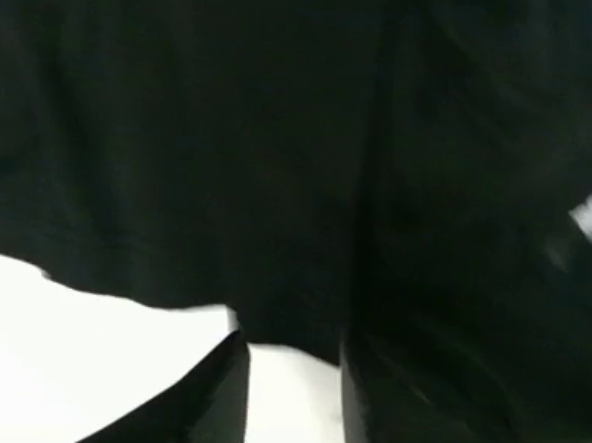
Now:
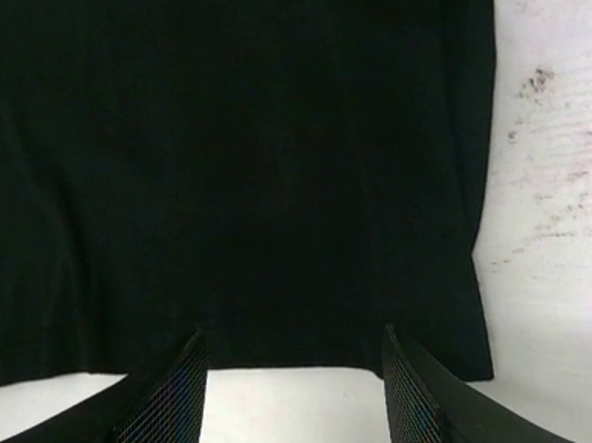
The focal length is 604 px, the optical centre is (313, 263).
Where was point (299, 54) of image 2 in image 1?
out of view
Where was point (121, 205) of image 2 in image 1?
[58, 28]
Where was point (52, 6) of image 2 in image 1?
out of view
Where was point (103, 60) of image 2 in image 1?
out of view
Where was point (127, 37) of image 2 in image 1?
out of view
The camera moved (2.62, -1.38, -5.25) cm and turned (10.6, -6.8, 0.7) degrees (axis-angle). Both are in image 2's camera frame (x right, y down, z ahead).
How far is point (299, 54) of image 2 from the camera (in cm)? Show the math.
Same point in image 1: out of view, so can't triangulate
Estimated depth ≈ 22.9 cm
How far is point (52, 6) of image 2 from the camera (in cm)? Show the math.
Same point in image 1: out of view, so can't triangulate
Estimated depth ≈ 30.4 cm
